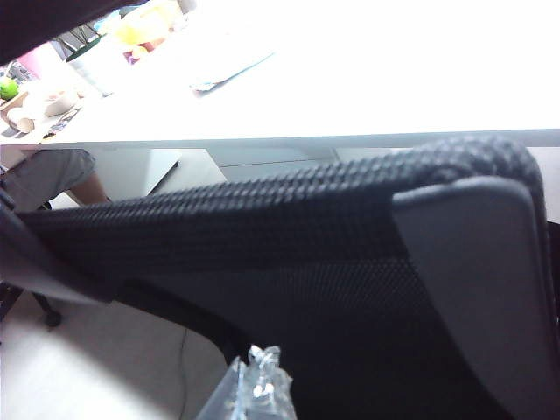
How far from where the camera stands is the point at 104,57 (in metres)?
1.22

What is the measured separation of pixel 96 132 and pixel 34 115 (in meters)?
0.72

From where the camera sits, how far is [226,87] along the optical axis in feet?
2.82

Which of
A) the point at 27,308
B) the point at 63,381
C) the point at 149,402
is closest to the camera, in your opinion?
the point at 149,402

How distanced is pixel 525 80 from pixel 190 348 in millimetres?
1620

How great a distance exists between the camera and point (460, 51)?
0.56m

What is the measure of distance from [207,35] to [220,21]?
0.08m

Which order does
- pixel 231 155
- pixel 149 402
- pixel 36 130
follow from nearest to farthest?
pixel 231 155 < pixel 36 130 < pixel 149 402

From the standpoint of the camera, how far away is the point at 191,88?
0.95 meters

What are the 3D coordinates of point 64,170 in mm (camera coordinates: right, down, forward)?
(-1240, -217, 2248)

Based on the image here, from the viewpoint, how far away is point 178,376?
1.65 metres

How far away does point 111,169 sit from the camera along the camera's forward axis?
2555 millimetres

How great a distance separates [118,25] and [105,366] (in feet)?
4.88

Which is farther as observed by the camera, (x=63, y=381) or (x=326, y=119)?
(x=63, y=381)

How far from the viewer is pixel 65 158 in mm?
2232

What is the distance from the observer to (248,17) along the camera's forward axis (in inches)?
46.15

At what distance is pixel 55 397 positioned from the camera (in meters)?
1.88

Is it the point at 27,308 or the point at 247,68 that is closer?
the point at 247,68

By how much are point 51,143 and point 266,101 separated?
2.727 ft

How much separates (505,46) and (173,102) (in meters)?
0.70

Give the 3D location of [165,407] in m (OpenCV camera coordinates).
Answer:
(-0.468, 0.780, 1.570)

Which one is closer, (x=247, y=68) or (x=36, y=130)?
(x=247, y=68)

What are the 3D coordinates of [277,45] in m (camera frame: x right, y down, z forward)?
(-0.016, -0.364, 0.887)
